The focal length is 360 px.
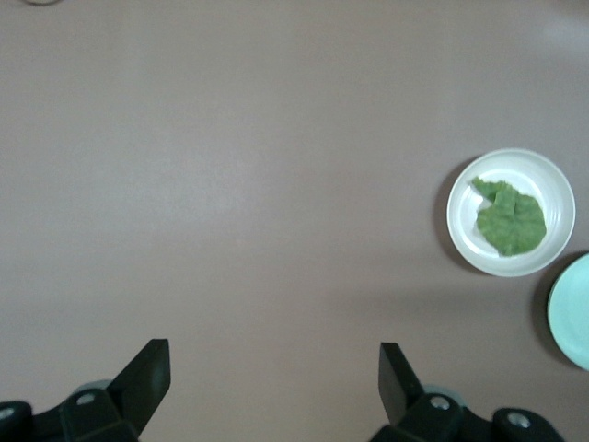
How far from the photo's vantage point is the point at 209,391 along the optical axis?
596 millimetres

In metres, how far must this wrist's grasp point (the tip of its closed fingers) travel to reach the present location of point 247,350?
0.458

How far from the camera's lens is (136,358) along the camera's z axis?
0.135 meters

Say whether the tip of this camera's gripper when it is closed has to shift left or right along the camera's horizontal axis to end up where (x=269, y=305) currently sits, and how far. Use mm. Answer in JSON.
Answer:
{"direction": "left", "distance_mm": 36}

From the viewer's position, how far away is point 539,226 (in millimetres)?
558

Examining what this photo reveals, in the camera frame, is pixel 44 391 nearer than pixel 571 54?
No

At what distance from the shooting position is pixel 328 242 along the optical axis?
58.4cm

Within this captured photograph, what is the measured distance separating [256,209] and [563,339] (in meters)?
0.532

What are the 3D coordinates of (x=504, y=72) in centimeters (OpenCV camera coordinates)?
(33.4, -24.6, 56.9)

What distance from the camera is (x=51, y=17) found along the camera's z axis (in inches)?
23.04

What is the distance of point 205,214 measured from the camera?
1.929ft

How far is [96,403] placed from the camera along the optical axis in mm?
106

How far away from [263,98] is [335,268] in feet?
0.984

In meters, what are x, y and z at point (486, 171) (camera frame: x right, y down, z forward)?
(0.299, -0.084, 0.561)

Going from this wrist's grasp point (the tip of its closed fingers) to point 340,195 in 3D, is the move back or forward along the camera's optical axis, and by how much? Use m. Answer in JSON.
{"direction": "forward", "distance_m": 0.417}

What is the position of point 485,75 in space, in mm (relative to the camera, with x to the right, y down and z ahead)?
(303, -240, 570)

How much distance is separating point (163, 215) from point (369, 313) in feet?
1.235

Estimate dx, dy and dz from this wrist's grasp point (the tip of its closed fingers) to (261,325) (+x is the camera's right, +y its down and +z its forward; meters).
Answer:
(-0.049, 0.104, 0.426)

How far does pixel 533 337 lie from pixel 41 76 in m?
0.919

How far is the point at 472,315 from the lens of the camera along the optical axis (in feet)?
1.908

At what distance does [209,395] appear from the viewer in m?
0.596

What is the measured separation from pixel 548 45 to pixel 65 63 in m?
0.785

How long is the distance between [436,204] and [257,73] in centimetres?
36.2
